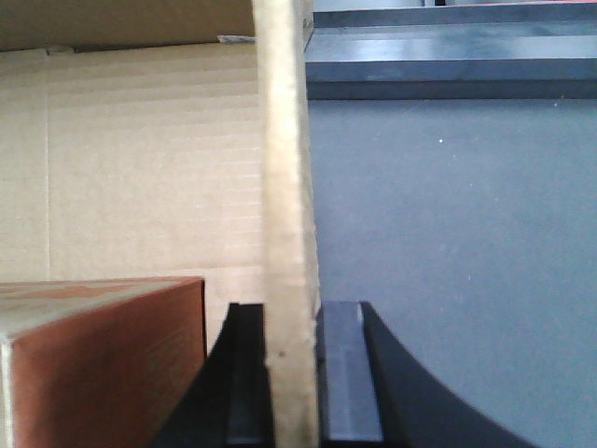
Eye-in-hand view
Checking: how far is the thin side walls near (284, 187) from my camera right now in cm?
8.2 centimetres
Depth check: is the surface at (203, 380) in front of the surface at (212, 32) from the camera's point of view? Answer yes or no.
yes
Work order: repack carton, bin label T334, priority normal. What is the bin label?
T334
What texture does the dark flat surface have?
It is mostly plain and matte, with small pale specks scattered over it.
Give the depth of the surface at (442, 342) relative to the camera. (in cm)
51.3 centimetres
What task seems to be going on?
The gripper seems to be reaching over the edge of a cardboard box, perhaps to handle the box or something in it.
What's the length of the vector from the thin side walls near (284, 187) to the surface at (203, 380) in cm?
3.9 centimetres
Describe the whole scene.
A close-up view shows the edge of a tan cardboard box running down the middle of the photo, with the box's interior on the left and a reddish-brown item at the lower left. A dark gripper is at the bottom centre. To the right is a dark blue-grey speckled surface, with a dark raised ledge or rail along the top.
